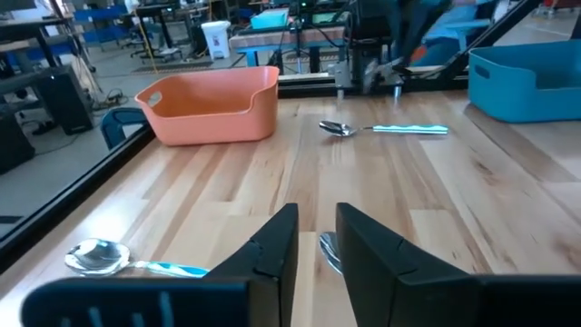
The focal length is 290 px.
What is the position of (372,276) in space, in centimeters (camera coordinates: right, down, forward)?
(1.9, 2.7, 7.1)

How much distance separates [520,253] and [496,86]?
0.266 metres

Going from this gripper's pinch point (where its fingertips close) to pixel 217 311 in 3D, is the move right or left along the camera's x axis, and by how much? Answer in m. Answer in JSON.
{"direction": "left", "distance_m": 0.019}

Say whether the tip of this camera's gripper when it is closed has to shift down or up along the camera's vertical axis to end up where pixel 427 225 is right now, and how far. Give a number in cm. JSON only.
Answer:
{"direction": "down", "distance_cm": 3.4}

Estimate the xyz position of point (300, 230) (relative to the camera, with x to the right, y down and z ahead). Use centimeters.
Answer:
(0.8, 5.9, 27.1)

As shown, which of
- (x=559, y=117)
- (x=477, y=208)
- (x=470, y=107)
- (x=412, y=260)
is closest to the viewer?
(x=412, y=260)

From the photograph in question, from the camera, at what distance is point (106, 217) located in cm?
31.4

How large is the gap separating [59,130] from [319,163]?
144.77 inches

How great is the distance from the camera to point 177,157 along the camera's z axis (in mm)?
419

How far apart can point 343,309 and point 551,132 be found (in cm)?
37.9

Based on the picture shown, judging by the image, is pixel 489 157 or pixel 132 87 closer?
pixel 489 157

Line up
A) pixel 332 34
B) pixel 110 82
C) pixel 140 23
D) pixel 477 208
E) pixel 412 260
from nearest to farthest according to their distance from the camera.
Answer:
1. pixel 412 260
2. pixel 477 208
3. pixel 332 34
4. pixel 110 82
5. pixel 140 23

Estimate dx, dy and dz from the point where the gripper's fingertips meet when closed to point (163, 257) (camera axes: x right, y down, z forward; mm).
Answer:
(-124, 61, 149)

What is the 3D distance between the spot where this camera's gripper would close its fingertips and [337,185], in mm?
219

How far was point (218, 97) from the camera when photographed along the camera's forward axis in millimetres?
527

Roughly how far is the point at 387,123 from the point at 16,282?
0.460 m

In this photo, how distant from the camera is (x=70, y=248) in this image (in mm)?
279

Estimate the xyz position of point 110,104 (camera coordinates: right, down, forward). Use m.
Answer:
(-2.161, -0.726, 3.461)

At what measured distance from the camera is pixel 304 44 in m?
1.514

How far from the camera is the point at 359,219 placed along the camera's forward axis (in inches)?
3.50

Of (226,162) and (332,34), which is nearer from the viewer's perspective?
(226,162)

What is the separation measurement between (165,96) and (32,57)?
4.030 m

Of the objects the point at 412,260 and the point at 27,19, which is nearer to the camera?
the point at 412,260

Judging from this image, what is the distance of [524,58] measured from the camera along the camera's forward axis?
470 millimetres

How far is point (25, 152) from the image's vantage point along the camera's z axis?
97.61 inches

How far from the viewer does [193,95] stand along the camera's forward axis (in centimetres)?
52.8

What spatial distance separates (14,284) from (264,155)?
0.897ft
